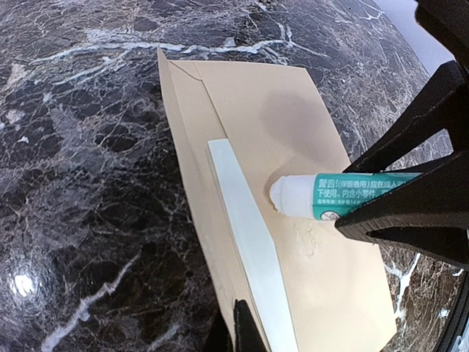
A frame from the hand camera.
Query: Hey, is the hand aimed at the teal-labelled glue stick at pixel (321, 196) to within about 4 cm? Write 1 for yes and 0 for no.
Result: 0
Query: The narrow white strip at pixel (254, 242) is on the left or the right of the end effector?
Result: Going by the photo, right.
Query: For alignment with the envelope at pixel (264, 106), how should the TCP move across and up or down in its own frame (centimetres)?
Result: Move 1.9 cm to the right and 6.6 cm up.
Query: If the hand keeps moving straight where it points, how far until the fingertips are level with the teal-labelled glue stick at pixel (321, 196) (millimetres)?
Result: 32 mm in the pointing direction.
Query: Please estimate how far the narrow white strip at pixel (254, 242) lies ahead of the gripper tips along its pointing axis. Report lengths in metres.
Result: Estimated 0.034 m.
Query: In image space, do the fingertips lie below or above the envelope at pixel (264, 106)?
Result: In the 2D image, the fingertips are below the envelope at pixel (264, 106).
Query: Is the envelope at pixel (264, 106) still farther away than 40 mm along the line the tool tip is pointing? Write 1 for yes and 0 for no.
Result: 1
